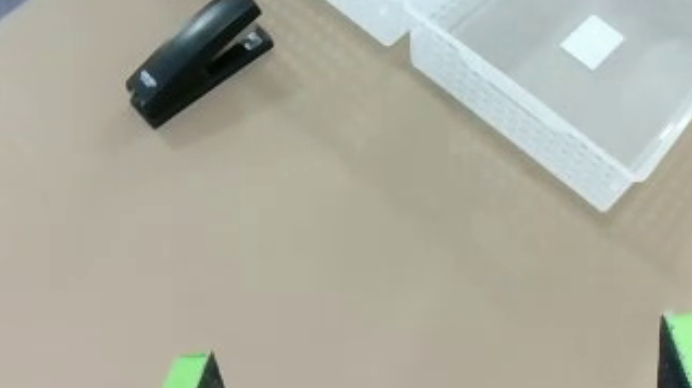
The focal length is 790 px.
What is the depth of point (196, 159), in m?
0.567
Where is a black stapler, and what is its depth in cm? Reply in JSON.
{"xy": [218, 42], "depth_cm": 56.7}
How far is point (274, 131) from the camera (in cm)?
58.4
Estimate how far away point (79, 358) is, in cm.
48.4
